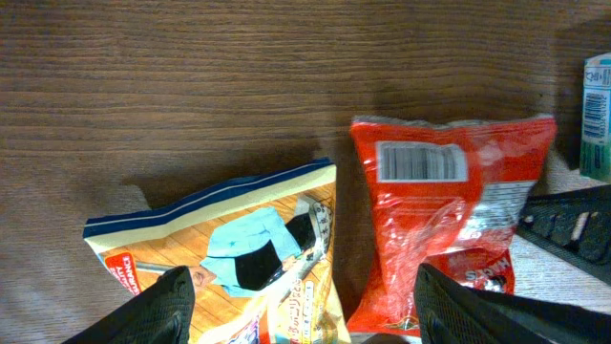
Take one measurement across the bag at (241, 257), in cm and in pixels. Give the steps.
Actual span ≈ 11.9 cm
Edge pixels: (106, 268), (332, 250)
Apparent span = √((332 − 106)² + (268 − 250)²) = 227 px
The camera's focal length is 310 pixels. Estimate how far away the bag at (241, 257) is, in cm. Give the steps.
Depth = focal length × actual span ÷ apparent span = 310 × 11.9 ÷ 227 = 16.3 cm
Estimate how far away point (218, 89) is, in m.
0.170
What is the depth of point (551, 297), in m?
0.243
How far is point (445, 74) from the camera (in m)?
0.179
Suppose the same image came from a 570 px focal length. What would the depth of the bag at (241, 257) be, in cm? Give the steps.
Depth = focal length × actual span ÷ apparent span = 570 × 11.9 ÷ 227 = 29.9 cm
